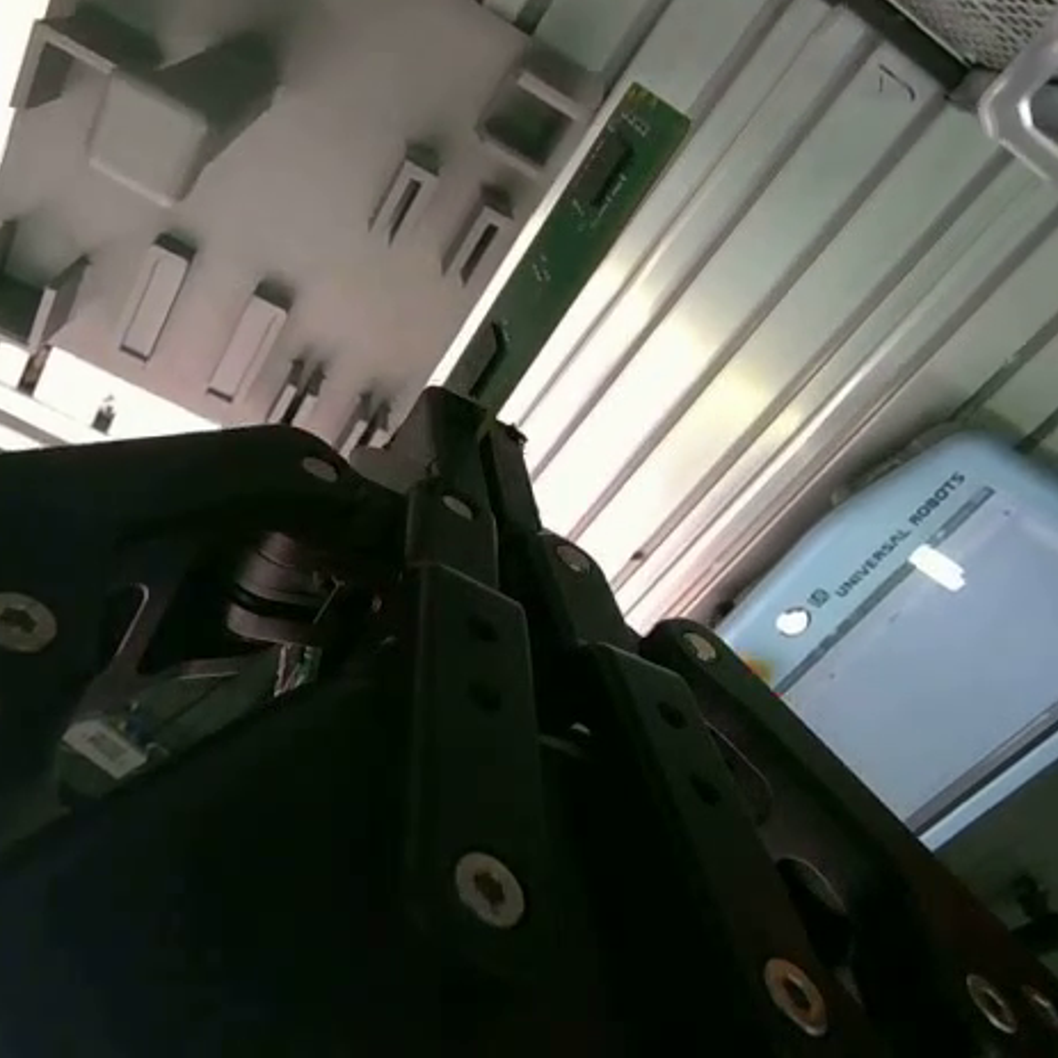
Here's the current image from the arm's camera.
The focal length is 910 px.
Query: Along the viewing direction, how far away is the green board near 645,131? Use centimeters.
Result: It's 15.1 cm away.
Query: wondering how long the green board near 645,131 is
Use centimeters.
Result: around 5.8 cm
